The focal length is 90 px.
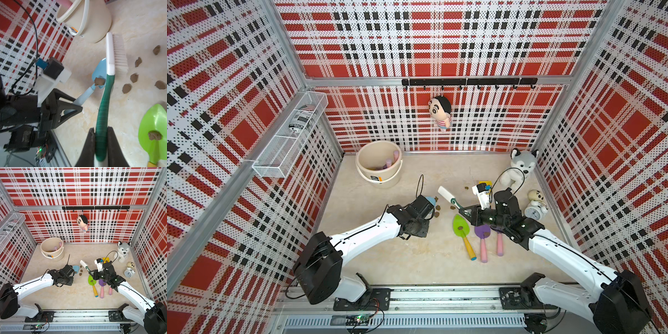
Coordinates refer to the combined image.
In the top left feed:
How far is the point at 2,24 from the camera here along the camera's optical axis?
549mm

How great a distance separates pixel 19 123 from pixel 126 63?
228 mm

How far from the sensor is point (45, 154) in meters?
0.446

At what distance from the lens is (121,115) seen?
0.260 m

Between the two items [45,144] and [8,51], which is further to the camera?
[8,51]

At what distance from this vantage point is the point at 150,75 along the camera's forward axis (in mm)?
232

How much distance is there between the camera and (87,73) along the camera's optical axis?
0.442 m

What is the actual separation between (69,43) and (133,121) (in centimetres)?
69.2

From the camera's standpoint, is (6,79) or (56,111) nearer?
(56,111)

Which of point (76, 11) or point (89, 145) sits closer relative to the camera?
point (89, 145)

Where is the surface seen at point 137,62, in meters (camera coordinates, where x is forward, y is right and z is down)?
(0.266, 0.168, -0.060)

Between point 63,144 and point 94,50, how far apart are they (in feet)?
1.351

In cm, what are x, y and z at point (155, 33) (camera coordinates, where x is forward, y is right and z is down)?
(25.5, 22.6, -14.6)

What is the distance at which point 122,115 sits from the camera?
10.04 inches

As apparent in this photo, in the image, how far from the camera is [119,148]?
0.067 metres

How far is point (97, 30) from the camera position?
403mm

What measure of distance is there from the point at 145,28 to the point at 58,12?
0.381 meters
